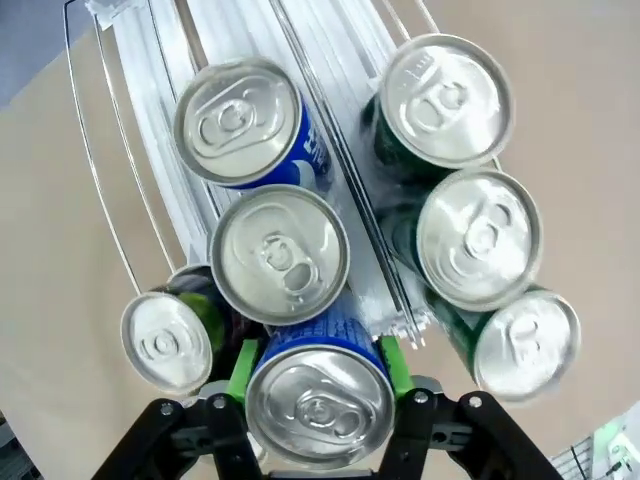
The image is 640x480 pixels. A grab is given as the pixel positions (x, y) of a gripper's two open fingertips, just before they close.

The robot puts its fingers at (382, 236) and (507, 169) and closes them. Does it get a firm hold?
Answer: Yes

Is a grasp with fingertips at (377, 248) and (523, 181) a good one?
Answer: Yes

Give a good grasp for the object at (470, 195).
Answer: [[374, 279], [541, 195]]

